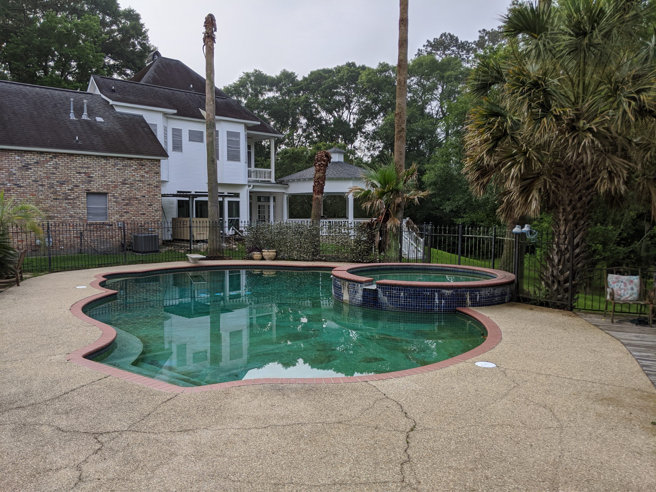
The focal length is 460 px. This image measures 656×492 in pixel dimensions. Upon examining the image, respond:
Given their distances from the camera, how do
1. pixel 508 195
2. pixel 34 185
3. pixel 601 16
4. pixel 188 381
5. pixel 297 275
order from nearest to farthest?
pixel 188 381 < pixel 601 16 < pixel 508 195 < pixel 297 275 < pixel 34 185

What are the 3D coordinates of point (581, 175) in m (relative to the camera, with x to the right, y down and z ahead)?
(5.12, -1.42, 9.20)

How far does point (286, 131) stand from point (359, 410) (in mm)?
41796

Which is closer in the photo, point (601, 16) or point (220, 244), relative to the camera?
point (601, 16)

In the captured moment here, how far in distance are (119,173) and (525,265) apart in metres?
19.0

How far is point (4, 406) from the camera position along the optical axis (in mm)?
4391

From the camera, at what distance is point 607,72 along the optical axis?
890 cm

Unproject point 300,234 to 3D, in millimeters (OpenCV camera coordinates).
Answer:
(-1100, -441, 18000)

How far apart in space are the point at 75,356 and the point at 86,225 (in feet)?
50.1

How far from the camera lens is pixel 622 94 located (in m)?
7.92

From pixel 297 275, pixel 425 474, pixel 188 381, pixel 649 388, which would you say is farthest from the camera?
pixel 297 275

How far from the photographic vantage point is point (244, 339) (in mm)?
8070

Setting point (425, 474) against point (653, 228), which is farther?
point (653, 228)

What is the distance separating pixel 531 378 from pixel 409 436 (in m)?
2.22

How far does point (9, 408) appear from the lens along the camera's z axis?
4348mm

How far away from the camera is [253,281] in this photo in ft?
47.1

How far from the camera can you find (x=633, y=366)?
570 centimetres

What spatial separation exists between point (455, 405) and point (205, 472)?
8.04ft

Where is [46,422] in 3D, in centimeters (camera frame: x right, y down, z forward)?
(-251, 157, 406)

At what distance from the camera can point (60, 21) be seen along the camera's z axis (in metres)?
29.4

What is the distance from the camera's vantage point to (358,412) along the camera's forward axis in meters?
4.30

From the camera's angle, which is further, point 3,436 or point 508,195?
point 508,195

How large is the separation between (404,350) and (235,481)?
4656 millimetres
